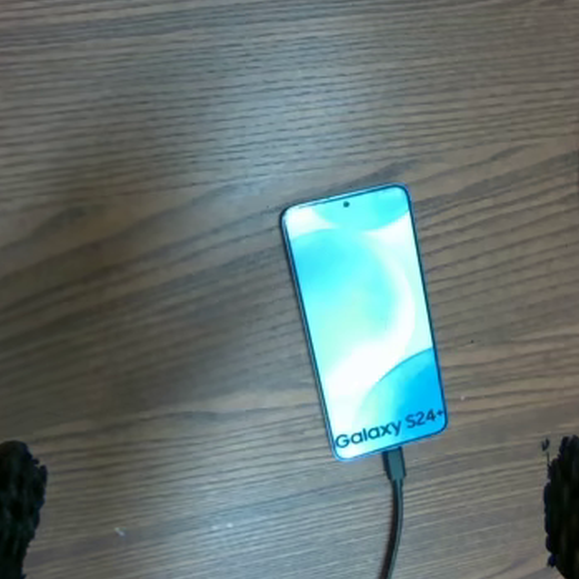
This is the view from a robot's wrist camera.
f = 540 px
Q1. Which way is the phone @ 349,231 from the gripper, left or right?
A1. Right.

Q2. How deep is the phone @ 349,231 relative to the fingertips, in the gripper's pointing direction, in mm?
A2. Roughly 217 millimeters.

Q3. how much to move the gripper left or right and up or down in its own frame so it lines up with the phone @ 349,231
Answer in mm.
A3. Right by 28 millimeters; down by 36 millimeters.

